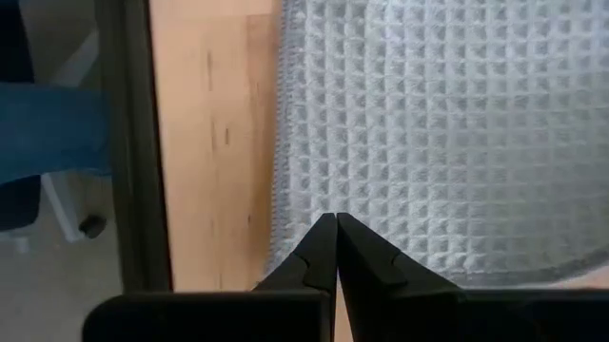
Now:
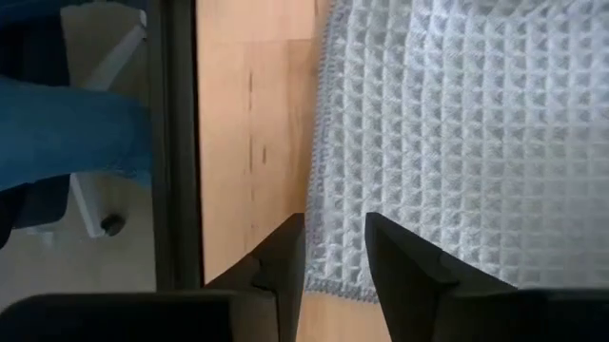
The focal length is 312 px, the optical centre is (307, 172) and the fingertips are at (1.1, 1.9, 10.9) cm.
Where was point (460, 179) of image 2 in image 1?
[425, 151]
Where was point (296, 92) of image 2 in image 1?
[257, 69]
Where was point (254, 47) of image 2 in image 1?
[212, 24]
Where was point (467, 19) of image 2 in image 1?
out of view
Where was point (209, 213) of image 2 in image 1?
[173, 205]
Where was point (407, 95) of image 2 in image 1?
[370, 69]
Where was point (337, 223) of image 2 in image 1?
[305, 202]
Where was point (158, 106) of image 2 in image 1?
[115, 99]
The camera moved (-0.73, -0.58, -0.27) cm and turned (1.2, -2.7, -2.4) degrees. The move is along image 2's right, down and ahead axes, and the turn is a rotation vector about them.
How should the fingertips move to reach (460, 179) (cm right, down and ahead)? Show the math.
Same point in image 1: (425, 151)
Lens distortion: small
With the camera's turn undone = (425, 151) rotated by (-1.2, 2.7, 2.4) degrees = (443, 163)
Disparity in x = 443 - 460 = -17 px
Pixels from centre = 443 - 307 = 136 px
Depth = (focal length × move right - pixels from centre × move ahead) / disparity = (312 × (-0.73) - 136 × (-0.27)) / (-17) = (-227.76 - (-36.72)) / (-17) = -191.04 / (-17) = 11.2 cm
Right of the camera = (x - centre x) × depth / focal length = (460 - 307) × 11.2 / 312 = 5.5 cm
Down from the camera = (y - centre y) × depth / focal length = (179 - 172) × 11.2 / 312 = 0.3 cm
From the fingertips = (right, down, depth) - fingertips = (5.5, 0.3, 11.2) - (1.1, 1.9, 10.9) = (4.4, -1.6, 0.3) cm
Between the fingers? maybe
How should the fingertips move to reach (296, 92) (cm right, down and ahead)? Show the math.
Same point in image 1: (257, 69)
Lens distortion: small
With the camera's turn undone = (257, 69) rotated by (-1.2, 2.7, 2.4) degrees = (276, 75)
Disparity in x = 276 - 296 = -20 px
Pixels from centre = 276 - 307 = -31 px
Depth = (focal length × move right - pixels from centre × move ahead) / disparity = (312 × (-0.73) - (-31) × (-0.27)) / (-20) = (-227.76 - 8.37) / (-20) = -236.13 / (-20) = 11.8 cm
Right of the camera = (x - centre x) × depth / focal length = (296 - 307) × 11.8 / 312 = -0.4 cm
Down from the camera = (y - centre y) × depth / focal length = (92 - 172) × 11.8 / 312 = -3.0 cm
From the fingertips = (right, down, depth) - fingertips = (-0.4, -3.0, 11.8) - (1.1, 1.9, 10.9) = (-1.5, -4.9, 0.9) cm
Between the fingers? no
